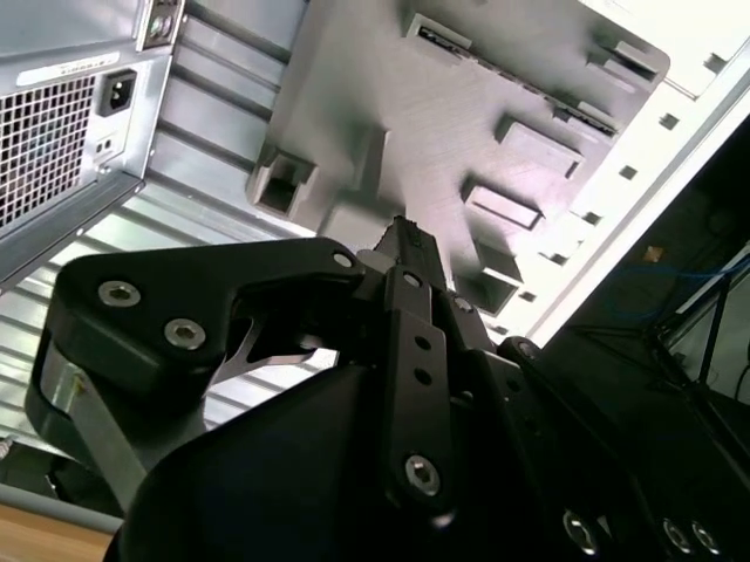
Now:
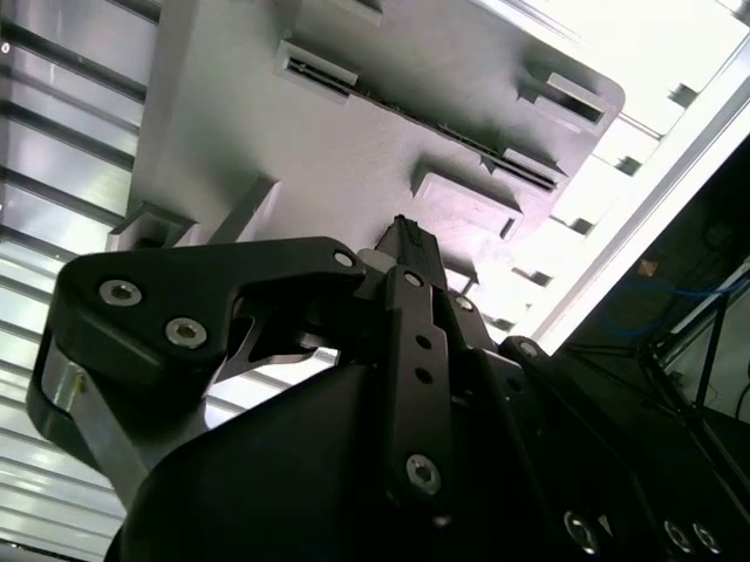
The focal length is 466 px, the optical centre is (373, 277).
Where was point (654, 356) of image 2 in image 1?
[658, 338]
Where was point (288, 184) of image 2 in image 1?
[397, 133]
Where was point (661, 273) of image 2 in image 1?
[664, 259]
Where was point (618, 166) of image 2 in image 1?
[660, 122]
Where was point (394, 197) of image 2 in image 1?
[480, 145]
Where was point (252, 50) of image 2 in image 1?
[382, 23]
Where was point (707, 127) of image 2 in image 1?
[733, 88]
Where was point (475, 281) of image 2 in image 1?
[542, 216]
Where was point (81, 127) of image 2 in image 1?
[231, 85]
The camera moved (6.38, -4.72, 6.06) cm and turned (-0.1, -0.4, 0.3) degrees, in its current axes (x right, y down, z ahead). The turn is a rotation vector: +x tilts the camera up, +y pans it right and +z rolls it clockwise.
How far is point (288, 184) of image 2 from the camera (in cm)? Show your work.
Same point in image 1: (397, 133)
Lens distortion: small
Without the rotation = (397, 133) rotated by (0.1, 0.4, -0.3) degrees = (400, 132)
Shift in x = 400 - 288 = 112 px
Pixels from centre = 400 - 373 = 27 px
Depth = (focal length × move right - pixels from centre × move ahead) / shift = (466 × 6.38 - 27 × 6.06) / 112 = (2973.08 - 163.62) / 112 = 2809.46 / 112 = 25.1 cm
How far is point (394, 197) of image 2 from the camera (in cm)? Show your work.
Same point in image 1: (480, 145)
Lens distortion: small
Without the rotation = (480, 145) rotated by (0.1, 0.4, -0.3) degrees = (483, 143)
Shift in x = 483 - 394 = 89 px
Pixels from centre = 483 - 373 = 110 px
Depth = (focal length × move right - pixels from centre × move ahead) / shift = (466 × 6.38 - 110 × 6.06) / 89 = (2973.08 - 666.6) / 89 = 2306.48 / 89 = 25.9 cm
